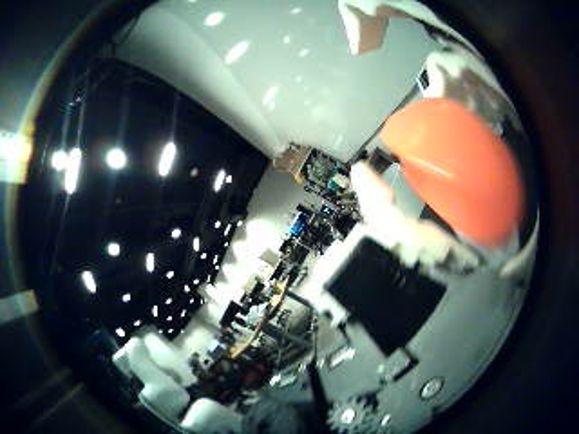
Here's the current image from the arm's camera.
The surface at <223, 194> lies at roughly 16.4 feet from the camera.
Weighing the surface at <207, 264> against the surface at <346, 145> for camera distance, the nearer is the surface at <346, 145>.
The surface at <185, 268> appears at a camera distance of 14.2 feet.
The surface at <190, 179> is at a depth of 11.2 feet.
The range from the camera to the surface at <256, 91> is 3.5 feet.
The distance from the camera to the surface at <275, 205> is 20.4 feet.
